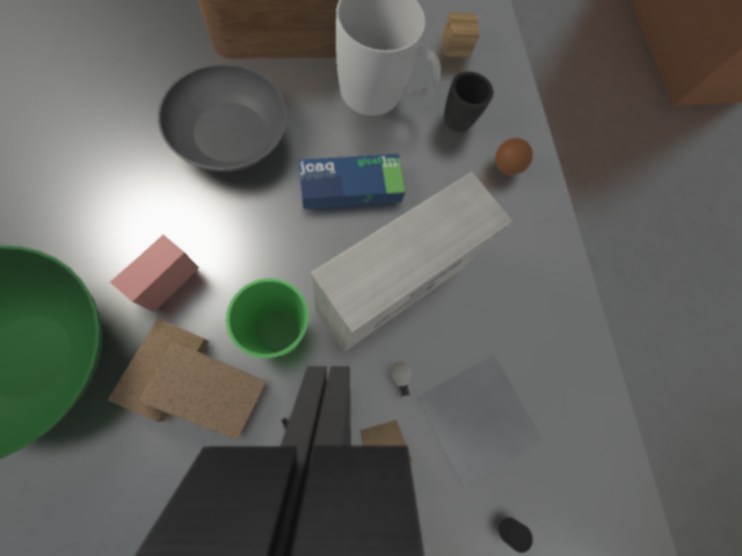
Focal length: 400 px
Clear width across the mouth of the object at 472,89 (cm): 4
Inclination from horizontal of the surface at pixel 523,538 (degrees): 0
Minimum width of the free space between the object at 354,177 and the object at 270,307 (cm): 12
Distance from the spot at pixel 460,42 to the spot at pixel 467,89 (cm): 8
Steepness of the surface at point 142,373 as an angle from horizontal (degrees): 0
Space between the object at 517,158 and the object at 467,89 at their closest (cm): 4
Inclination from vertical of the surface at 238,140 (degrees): 90
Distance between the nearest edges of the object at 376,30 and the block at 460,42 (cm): 8
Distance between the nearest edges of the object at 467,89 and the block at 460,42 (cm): 8
